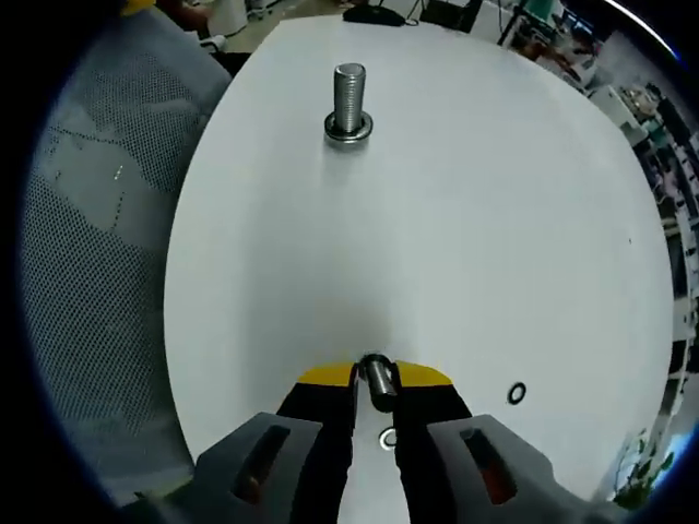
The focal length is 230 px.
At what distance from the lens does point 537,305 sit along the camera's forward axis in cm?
15.1

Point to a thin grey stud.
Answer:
(376, 382)

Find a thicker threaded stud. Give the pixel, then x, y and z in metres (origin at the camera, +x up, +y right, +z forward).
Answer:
[348, 87], at (0.107, -0.011, 0.113)

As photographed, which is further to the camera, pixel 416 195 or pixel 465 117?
pixel 465 117

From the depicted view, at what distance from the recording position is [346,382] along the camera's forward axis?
83 millimetres

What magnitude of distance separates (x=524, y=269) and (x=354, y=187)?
150 mm

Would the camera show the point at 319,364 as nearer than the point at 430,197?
Yes

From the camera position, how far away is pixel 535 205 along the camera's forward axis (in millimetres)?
173

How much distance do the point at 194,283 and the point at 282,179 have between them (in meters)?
0.10

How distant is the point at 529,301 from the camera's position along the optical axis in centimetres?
15.1

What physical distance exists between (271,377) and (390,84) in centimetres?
28.6

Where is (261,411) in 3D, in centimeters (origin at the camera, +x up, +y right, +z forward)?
(-10.1, -7.1, 11.9)

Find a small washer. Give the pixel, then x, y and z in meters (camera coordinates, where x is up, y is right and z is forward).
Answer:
(388,439), at (-0.121, 0.015, 0.122)

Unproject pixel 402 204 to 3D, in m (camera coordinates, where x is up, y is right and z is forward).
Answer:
(0.040, 0.025, 0.159)

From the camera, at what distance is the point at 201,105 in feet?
0.57

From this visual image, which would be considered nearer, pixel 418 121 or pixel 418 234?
pixel 418 234

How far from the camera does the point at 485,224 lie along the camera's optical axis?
0.16 metres

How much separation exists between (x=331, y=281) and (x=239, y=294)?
0.208 feet

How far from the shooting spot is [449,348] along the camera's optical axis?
13.9 centimetres

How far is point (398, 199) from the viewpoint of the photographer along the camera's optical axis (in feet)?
0.52
